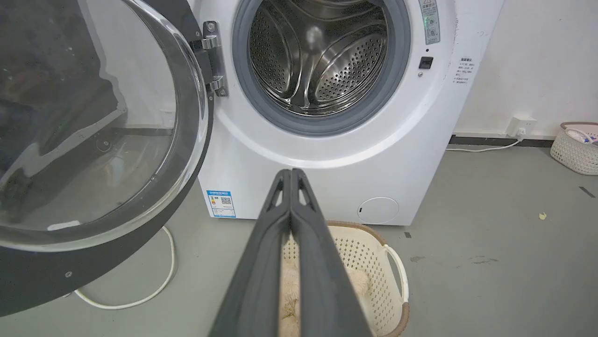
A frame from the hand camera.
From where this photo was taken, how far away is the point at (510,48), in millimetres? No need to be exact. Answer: Approx. 840 millimetres
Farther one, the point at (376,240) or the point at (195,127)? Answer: The point at (376,240)
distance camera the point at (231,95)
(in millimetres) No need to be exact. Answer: Approx. 487 millimetres
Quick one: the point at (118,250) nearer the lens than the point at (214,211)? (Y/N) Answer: Y
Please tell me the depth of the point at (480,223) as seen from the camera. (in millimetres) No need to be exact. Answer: Approx. 707 millimetres
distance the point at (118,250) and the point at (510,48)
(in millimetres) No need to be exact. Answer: Approx. 1335 millimetres
